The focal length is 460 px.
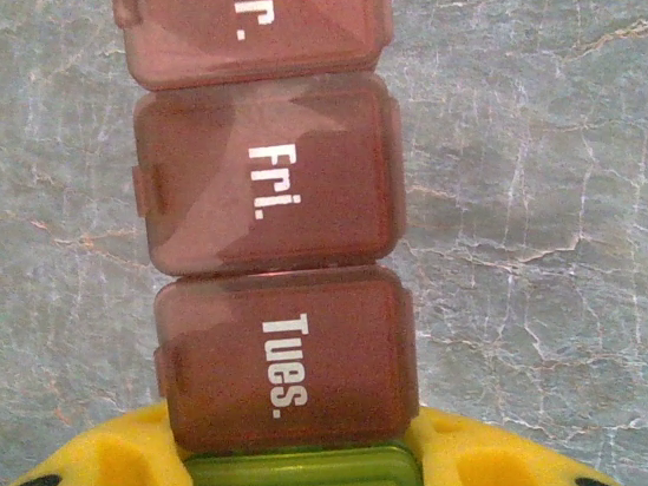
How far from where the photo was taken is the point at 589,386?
0.483 feet

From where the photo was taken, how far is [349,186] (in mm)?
68

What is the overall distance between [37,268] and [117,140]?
0.095m

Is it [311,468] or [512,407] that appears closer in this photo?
[311,468]

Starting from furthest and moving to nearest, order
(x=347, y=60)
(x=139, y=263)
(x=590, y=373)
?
(x=139, y=263) → (x=590, y=373) → (x=347, y=60)

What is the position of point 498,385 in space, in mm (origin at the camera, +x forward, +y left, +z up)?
(159, -60, -49)

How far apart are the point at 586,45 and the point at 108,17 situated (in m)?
0.222

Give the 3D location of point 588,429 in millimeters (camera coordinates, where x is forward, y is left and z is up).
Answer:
(147, -85, -60)

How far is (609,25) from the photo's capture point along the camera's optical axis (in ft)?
0.478

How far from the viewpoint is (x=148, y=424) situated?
77 mm

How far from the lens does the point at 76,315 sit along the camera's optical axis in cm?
24.9

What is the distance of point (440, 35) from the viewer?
0.168 meters

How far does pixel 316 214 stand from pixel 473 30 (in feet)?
0.424

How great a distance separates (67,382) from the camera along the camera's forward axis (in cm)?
25.2

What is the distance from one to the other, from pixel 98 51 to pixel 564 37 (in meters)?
0.220

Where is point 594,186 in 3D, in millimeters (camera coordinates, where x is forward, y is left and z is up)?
(147, -86, 18)

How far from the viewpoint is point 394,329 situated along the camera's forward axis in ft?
0.228

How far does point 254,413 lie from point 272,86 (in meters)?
0.050

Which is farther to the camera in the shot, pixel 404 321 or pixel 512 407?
pixel 512 407

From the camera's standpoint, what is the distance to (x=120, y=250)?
0.235 metres

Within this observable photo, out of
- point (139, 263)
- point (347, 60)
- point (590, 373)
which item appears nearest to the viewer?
point (347, 60)

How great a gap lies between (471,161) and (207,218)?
119mm

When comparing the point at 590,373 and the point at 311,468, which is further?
the point at 590,373
